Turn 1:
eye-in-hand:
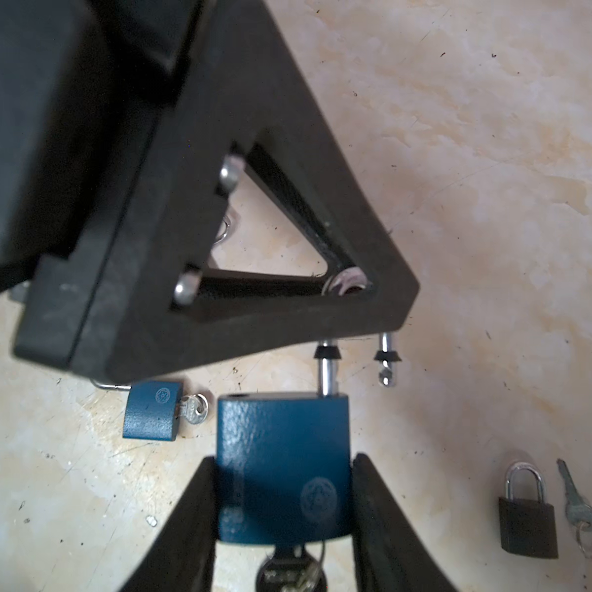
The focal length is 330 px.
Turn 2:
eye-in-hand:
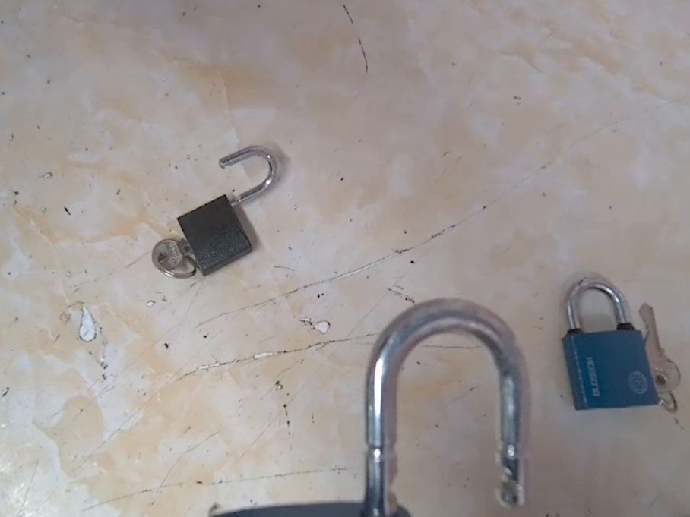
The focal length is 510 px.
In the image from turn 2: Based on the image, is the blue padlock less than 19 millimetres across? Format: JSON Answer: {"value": false}
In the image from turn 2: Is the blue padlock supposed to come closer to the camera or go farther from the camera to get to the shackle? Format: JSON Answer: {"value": "closer"}
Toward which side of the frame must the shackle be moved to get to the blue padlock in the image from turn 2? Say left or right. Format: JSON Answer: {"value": "right"}
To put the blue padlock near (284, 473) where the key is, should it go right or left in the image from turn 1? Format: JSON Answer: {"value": "right"}
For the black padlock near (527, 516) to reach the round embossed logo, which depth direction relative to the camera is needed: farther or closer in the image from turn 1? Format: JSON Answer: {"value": "closer"}
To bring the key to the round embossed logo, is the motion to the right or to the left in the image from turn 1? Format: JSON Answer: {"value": "left"}
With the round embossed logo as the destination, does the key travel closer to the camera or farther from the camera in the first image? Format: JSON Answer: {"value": "closer"}
